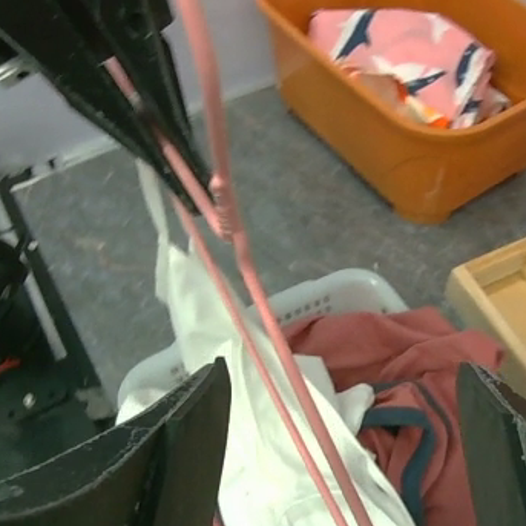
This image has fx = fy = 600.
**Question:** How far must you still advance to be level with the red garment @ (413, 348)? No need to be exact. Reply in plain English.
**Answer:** I'd say 22 centimeters.

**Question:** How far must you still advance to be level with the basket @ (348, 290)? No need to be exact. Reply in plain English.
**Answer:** I'd say 30 centimeters.

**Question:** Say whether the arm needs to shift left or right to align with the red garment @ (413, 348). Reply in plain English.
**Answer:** For the red garment @ (413, 348), it's right.

